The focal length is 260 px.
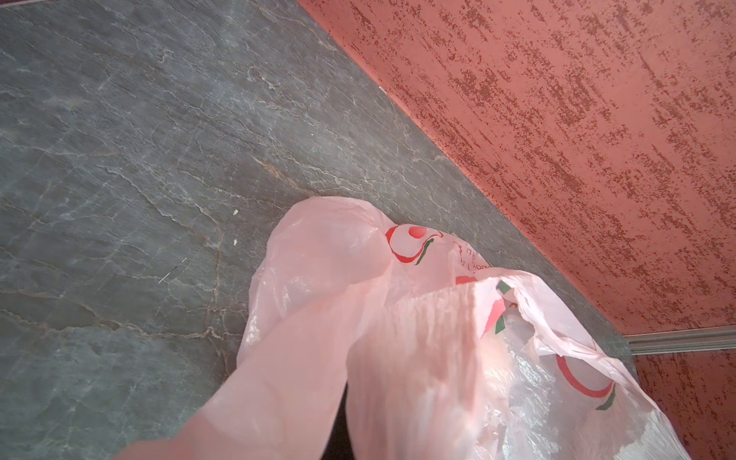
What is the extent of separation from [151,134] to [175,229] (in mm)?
90

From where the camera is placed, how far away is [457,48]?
1.398 feet

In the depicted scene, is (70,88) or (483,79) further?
(483,79)

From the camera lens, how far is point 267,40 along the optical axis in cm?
37.0

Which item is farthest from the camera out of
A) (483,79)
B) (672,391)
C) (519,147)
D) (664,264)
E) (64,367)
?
(672,391)

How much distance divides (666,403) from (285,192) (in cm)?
94.1

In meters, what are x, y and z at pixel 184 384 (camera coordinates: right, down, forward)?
(-0.128, 0.103, 0.184)

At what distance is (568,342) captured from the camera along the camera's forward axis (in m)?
0.177

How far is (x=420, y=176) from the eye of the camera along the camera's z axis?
1.462ft

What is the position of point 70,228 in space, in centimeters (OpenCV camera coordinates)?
(-20.8, 0.0, 18.3)

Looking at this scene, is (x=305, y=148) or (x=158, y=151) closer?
(x=158, y=151)

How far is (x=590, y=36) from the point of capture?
359 millimetres

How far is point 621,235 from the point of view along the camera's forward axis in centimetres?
52.3

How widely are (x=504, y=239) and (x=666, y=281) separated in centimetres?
37.4

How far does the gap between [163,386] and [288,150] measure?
0.239m

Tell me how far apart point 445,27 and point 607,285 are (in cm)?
64.5

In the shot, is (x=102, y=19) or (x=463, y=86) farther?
(x=463, y=86)

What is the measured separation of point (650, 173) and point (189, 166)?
26.56 inches

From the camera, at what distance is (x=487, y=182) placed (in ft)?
1.844

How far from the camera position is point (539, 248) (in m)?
0.611

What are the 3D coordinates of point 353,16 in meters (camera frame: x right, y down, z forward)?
(-0.020, -0.348, 0.454)

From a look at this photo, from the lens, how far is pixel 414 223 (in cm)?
39.0

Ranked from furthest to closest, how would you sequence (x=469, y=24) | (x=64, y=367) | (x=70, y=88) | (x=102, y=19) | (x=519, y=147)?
(x=519, y=147)
(x=469, y=24)
(x=102, y=19)
(x=70, y=88)
(x=64, y=367)
